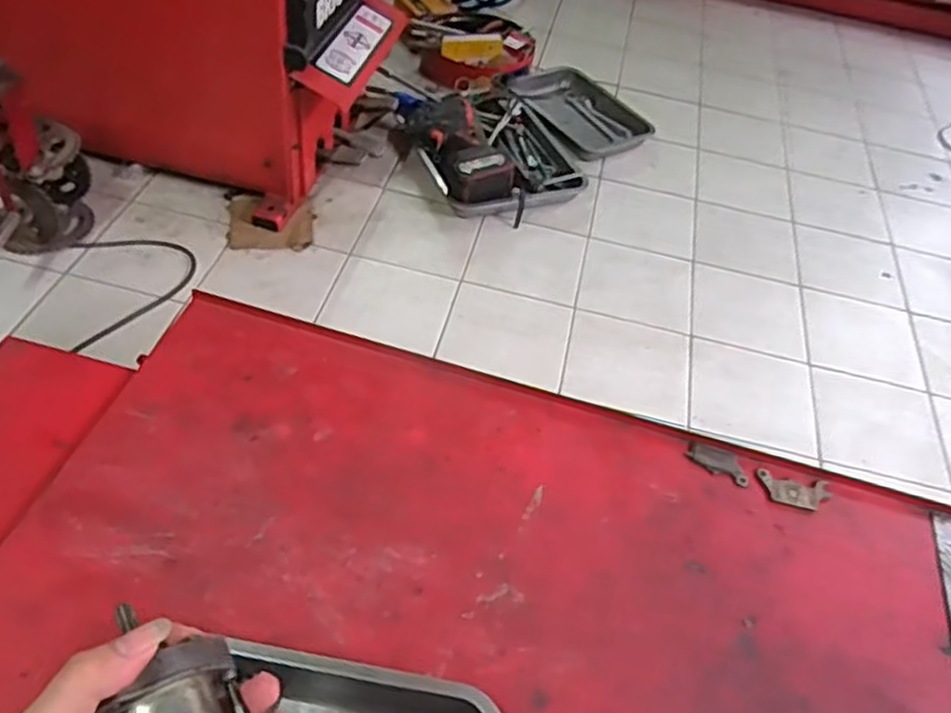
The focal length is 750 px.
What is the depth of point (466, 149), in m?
1.374
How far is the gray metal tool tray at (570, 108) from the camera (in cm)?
164.7
